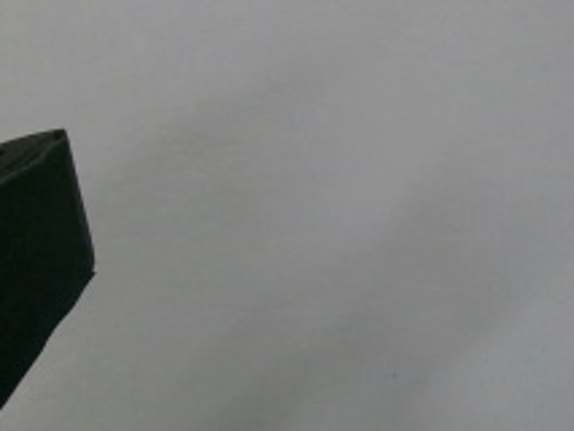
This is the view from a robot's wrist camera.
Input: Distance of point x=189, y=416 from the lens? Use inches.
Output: about 6.3 in
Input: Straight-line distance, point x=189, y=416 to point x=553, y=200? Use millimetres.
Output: about 125 mm
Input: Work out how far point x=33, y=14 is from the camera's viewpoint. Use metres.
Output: about 0.228 m
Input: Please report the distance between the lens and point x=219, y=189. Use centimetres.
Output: about 18.9 cm
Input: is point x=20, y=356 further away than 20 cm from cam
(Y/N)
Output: N
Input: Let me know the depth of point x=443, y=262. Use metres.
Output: about 0.172 m
